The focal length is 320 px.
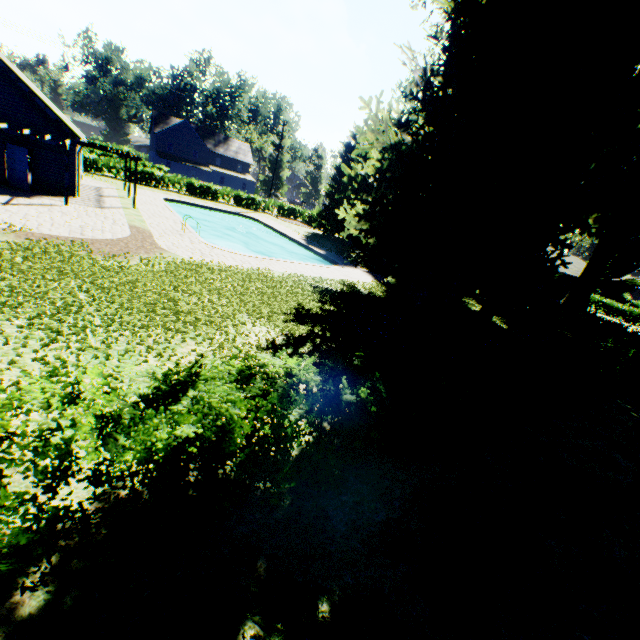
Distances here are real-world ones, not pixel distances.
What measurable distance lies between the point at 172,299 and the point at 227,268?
200 inches

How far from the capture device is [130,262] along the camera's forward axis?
38.9 feet

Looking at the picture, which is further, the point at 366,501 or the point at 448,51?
the point at 448,51

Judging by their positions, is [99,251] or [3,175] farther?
[3,175]

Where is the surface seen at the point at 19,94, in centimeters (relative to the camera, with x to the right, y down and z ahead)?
(-1588, -1191, 1691)

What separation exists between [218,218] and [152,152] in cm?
4915

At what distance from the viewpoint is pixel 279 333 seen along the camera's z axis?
9.63 m

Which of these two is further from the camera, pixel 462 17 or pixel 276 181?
pixel 276 181

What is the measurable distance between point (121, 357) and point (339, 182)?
114 feet

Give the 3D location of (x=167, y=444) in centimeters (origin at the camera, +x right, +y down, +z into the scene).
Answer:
(-143, 117, 300)

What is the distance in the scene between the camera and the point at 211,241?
3209 cm

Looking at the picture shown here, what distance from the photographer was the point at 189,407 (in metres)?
3.34

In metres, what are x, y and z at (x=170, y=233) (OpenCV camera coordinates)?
(-8.37, -4.84, 17.91)

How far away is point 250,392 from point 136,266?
9.84 metres

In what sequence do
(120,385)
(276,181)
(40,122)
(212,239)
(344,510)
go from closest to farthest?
1. (344,510)
2. (120,385)
3. (40,122)
4. (212,239)
5. (276,181)

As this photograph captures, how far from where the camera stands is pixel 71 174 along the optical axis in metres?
19.3

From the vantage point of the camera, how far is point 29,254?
9.90 metres

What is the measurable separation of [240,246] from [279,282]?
68.5 ft

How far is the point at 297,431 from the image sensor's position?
3.96 m

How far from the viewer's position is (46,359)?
586 cm

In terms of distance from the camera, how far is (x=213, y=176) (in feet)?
225

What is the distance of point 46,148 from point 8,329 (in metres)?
18.2

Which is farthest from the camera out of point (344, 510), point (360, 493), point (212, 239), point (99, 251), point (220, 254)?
point (212, 239)
